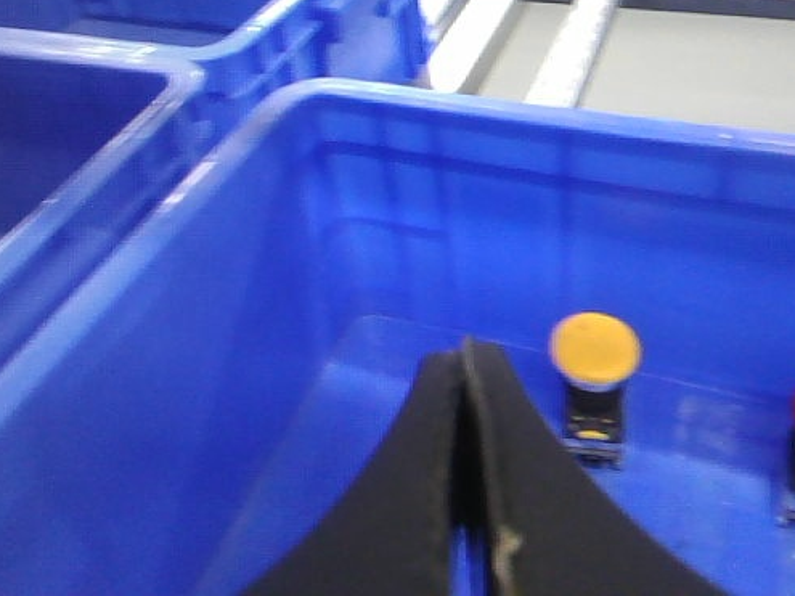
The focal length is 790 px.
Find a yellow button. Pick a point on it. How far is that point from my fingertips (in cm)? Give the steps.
Where the fingertips would meet: pixel (468, 409), depth ≈ 11.7 cm
Yellow button: pixel (593, 347), depth ≈ 35.5 cm
Ahead = object depth − fingertip depth = 35.5 − 11.7 = 23.8 cm
Right of the fingertips ≈ 6.2 cm
Down from the fingertips ≈ 3.8 cm
Distance = √(ahead² + right² + down²) = √(23.8² + 6.2² + 3.8²) = 24.9 cm
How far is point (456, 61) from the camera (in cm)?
70.8
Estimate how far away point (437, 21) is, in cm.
79.5
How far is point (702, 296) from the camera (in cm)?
38.3
